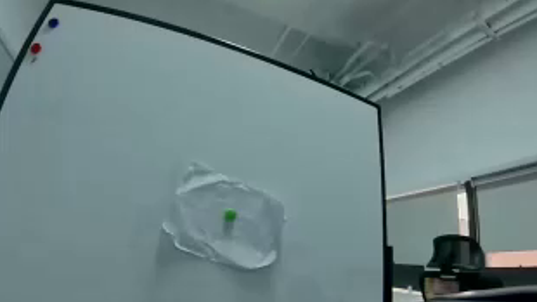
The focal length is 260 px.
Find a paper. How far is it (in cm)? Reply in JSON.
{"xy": [222, 223], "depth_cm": 63.1}
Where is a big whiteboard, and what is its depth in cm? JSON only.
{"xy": [96, 132], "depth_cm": 51.7}
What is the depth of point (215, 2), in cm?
234.3
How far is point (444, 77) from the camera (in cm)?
251.3
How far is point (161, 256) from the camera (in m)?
0.544
